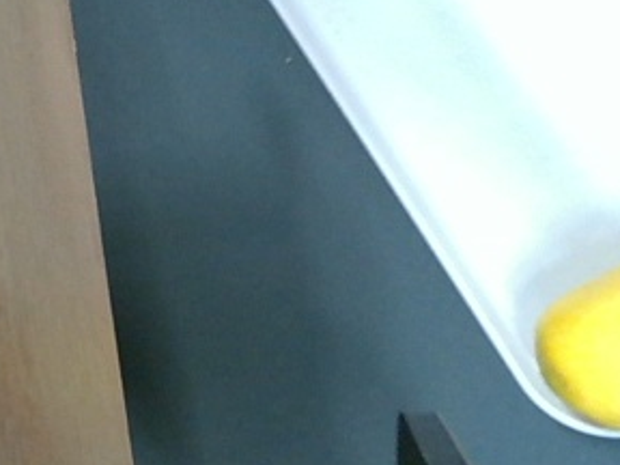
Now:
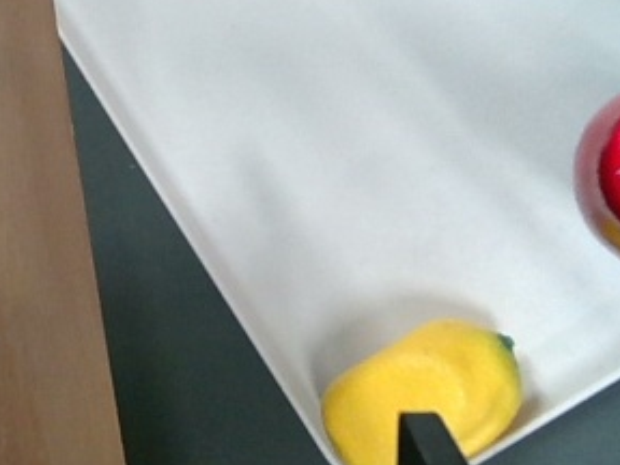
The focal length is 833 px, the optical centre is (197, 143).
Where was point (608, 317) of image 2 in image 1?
out of view
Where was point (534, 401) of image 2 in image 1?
out of view
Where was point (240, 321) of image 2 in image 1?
[427, 237]
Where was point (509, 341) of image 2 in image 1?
out of view
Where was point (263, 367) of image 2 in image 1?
[453, 287]
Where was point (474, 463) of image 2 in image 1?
out of view
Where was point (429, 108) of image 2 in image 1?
out of view
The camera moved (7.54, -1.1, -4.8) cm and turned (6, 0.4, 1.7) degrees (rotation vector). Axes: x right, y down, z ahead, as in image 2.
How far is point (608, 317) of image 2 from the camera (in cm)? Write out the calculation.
In image 1: out of view, so can't triangulate
Depth: about 31.5 cm
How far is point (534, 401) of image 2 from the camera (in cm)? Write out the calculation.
In image 1: out of view, so can't triangulate
Depth: about 32.5 cm
